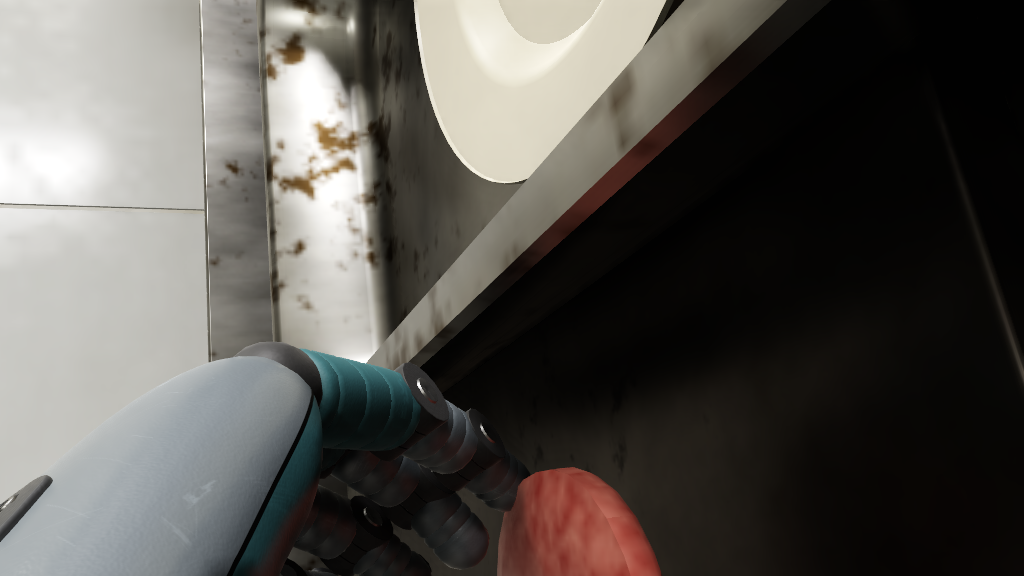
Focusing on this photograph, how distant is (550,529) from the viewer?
184mm

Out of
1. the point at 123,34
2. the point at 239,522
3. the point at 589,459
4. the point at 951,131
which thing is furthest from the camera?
the point at 123,34

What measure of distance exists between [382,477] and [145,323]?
2.516 ft

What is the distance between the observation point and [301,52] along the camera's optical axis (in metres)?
0.522

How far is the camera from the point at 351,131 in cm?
51.5

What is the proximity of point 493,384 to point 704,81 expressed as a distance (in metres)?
0.248

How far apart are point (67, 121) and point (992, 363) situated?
3.215ft

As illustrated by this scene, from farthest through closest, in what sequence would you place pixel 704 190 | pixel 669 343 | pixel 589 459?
1. pixel 589 459
2. pixel 669 343
3. pixel 704 190

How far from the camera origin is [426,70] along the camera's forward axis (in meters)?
0.345

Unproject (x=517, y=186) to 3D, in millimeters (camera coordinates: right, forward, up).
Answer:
(2, 318, 38)

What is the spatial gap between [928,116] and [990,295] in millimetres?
34

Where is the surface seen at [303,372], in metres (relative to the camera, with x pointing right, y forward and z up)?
(-0.035, 0.141, -0.014)

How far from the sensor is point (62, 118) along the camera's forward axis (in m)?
0.917

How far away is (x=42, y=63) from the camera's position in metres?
0.928

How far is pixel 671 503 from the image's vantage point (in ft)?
0.745

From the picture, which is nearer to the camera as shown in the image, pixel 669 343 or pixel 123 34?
pixel 669 343

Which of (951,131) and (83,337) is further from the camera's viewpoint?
(83,337)

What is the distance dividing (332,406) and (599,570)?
6.2 cm

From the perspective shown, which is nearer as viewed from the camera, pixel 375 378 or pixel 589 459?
pixel 375 378

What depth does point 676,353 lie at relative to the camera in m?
0.225

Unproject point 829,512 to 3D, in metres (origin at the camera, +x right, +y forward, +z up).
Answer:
(0.066, 0.174, -0.046)

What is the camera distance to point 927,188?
0.499ft

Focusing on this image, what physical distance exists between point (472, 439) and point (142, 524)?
10.7cm
